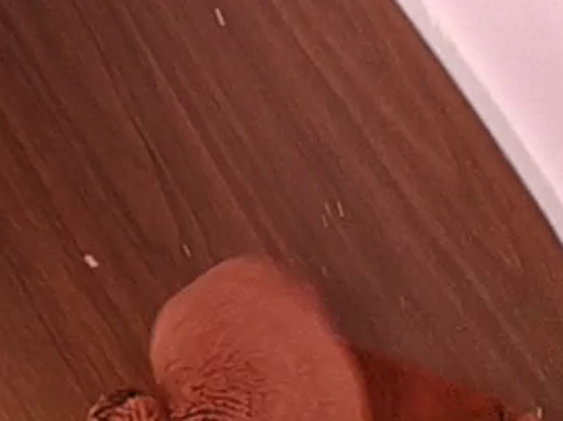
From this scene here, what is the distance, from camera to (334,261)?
42.2 centimetres

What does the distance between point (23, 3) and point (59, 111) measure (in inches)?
2.94

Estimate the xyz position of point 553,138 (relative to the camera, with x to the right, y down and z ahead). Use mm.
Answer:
(203, -47, 499)

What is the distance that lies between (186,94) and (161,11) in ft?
0.192

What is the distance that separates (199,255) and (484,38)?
0.888 ft

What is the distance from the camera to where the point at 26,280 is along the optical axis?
1.152ft

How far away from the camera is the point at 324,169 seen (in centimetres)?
43.7

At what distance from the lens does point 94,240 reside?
0.371 meters

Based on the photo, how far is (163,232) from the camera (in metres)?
0.388

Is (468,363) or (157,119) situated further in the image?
(468,363)

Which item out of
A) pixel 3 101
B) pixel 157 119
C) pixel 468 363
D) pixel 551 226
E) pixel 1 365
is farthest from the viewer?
pixel 551 226

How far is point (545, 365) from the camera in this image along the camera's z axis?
46.4cm

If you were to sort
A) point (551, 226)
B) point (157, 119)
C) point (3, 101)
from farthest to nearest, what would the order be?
point (551, 226), point (157, 119), point (3, 101)

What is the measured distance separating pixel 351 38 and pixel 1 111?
23.9cm

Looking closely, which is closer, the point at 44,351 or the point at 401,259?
the point at 44,351

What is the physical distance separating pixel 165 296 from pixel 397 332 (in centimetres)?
14.4

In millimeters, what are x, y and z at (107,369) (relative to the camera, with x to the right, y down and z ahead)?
(-88, 85, 356)

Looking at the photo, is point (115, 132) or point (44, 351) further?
point (115, 132)

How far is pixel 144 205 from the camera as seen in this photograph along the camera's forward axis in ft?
1.271

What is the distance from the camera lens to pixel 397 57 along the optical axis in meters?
0.486

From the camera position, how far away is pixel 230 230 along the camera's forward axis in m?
0.403

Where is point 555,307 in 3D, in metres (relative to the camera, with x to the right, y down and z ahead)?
(0.196, 0.073, 0.480)

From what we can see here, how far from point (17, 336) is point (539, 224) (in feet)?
1.173
